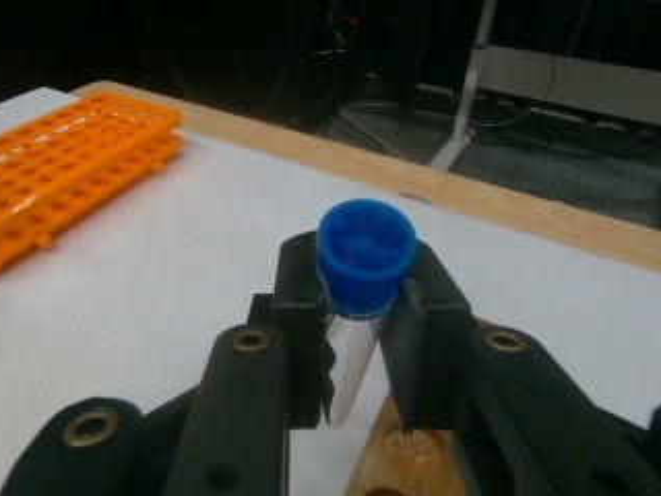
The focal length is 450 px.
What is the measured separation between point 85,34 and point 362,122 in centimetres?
107.7

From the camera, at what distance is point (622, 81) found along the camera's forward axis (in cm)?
142.5

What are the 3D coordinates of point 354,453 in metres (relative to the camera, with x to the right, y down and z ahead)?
(0.013, 0.115, 0.252)

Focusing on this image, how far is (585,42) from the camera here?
64.20 inches

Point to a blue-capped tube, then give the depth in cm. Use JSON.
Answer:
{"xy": [364, 300], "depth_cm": 8.4}

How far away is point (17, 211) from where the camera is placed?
1.087 feet

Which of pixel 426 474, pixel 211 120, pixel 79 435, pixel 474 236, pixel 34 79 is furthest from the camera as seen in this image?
pixel 34 79

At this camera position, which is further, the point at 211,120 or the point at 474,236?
the point at 211,120

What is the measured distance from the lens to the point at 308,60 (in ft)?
5.394

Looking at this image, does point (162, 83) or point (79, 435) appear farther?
point (162, 83)

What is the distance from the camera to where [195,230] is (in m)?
0.391

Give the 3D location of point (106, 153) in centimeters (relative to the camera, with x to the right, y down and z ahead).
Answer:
(-20.4, -8.5, 39.6)

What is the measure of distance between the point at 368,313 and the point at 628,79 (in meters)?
1.690

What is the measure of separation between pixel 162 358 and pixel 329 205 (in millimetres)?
208

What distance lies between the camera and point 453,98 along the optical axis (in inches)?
83.93

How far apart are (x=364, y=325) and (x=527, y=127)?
206.9cm

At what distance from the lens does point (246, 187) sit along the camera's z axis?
0.445 m

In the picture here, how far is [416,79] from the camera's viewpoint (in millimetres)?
1627
